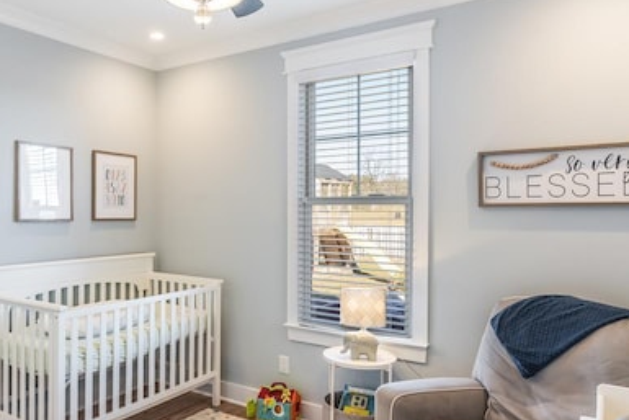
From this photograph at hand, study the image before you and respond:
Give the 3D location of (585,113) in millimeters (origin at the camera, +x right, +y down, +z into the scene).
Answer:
(1274, -463, 2655)

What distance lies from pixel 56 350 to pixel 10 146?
1334mm

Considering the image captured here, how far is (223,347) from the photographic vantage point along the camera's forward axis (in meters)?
3.67

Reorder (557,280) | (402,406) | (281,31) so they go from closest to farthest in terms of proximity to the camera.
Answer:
(402,406) → (557,280) → (281,31)

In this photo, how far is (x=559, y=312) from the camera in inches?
93.2

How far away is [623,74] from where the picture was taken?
259 centimetres

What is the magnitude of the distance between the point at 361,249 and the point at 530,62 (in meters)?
1.35

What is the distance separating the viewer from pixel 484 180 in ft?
9.35

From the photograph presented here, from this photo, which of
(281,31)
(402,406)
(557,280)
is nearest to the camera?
(402,406)

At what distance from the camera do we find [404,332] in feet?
10.1

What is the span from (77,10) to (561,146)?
9.21 ft

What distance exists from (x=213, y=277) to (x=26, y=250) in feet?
4.31

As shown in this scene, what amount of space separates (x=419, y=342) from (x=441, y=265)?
457 millimetres

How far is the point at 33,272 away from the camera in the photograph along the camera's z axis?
9.52ft

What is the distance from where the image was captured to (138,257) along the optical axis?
3714mm

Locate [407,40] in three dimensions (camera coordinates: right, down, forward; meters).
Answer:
(0.52, -0.98, 3.02)

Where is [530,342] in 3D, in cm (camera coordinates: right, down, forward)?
(91, 57, 235)

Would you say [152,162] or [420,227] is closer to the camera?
[420,227]

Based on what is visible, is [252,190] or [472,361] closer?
[472,361]

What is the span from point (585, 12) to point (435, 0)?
0.72 meters

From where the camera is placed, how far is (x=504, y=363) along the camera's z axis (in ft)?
8.02

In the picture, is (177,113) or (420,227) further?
(177,113)

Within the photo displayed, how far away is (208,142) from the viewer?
3.69 m
